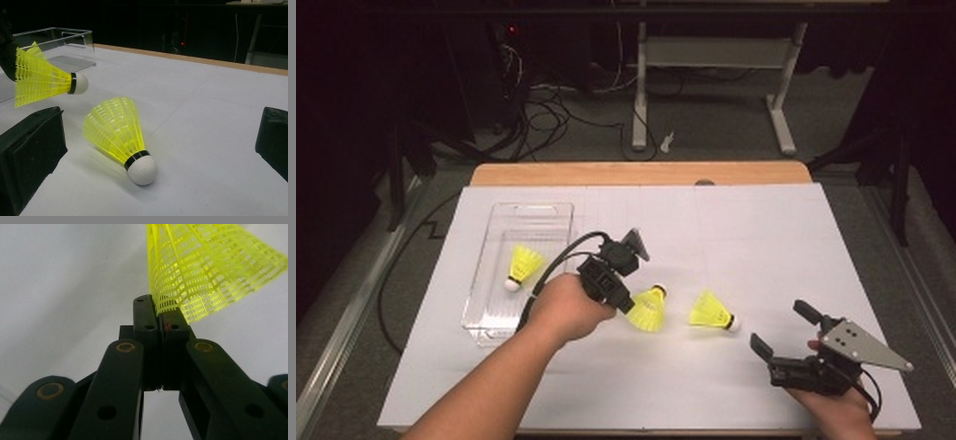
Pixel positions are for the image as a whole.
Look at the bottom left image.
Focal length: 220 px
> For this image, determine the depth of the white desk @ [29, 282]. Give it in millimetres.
152 mm
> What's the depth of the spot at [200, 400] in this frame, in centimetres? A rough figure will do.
8 cm
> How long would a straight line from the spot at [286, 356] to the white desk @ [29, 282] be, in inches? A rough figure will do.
9 in
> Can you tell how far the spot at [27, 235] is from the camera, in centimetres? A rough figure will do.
15 cm
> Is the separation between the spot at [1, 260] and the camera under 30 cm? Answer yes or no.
yes
